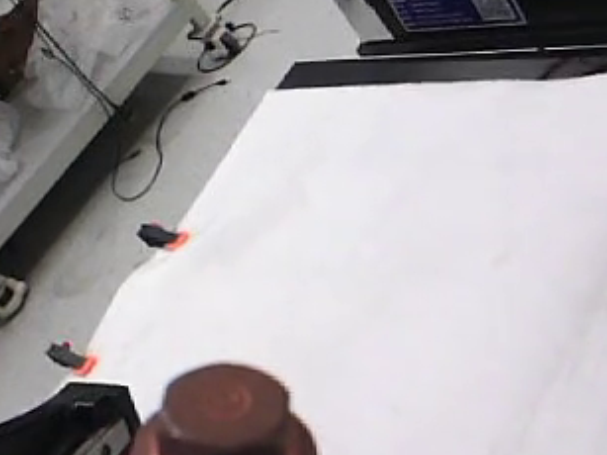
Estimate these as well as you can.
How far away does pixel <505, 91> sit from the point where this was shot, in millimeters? 669
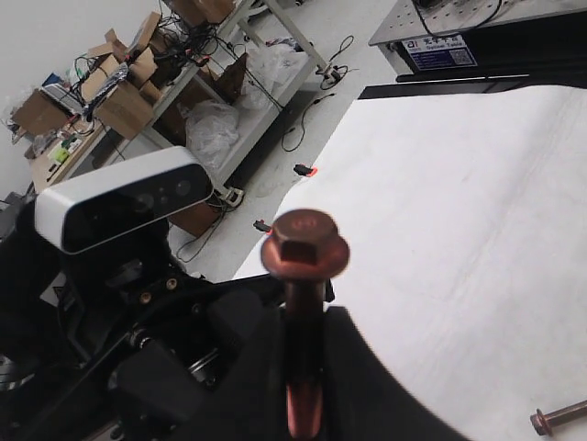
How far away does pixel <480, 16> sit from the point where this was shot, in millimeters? 631
